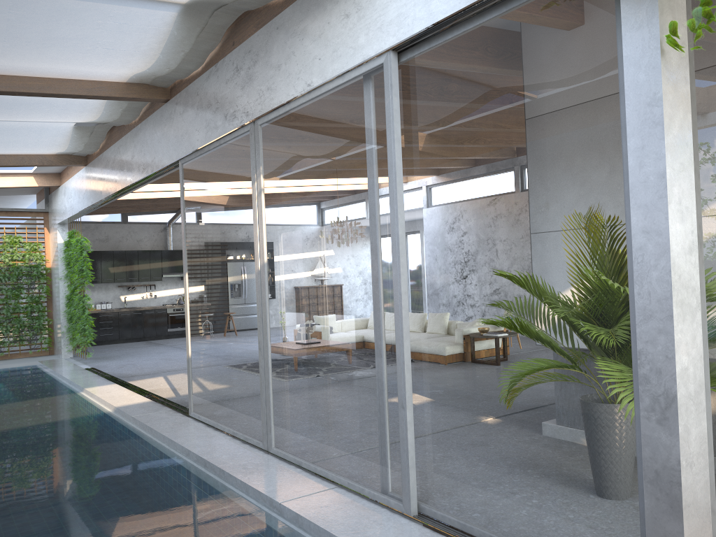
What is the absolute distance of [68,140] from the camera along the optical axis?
906 centimetres

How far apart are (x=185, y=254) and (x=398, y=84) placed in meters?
3.64

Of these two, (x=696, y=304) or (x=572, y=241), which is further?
(x=572, y=241)

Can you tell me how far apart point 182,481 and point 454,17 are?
12.1 ft

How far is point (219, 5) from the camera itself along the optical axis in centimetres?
504

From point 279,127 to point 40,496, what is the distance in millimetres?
3206

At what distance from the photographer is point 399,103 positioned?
365 cm

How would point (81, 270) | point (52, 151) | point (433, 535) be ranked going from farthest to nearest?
point (81, 270) → point (52, 151) → point (433, 535)

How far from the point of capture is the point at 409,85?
364 centimetres

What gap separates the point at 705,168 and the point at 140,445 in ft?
16.8

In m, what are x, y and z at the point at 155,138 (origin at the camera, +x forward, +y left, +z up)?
(7.23, 2.36, 1.51)

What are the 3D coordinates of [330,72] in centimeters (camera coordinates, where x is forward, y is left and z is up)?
(415, 18, 131)

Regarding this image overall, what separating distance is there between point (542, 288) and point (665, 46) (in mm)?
1125

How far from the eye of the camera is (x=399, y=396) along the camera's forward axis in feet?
12.0

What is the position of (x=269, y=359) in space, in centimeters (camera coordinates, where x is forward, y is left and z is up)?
(503, 72, -73)

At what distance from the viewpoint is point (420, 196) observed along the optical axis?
359 centimetres

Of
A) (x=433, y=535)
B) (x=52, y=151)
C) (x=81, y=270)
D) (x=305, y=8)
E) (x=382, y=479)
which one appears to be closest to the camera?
(x=433, y=535)

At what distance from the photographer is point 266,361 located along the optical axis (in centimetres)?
506

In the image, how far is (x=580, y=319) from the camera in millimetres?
2739

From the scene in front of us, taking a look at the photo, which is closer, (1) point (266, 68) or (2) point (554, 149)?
(2) point (554, 149)

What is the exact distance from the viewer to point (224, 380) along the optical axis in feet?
19.0

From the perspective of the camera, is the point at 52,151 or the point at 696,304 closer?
the point at 696,304

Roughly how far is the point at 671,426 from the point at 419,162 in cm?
193
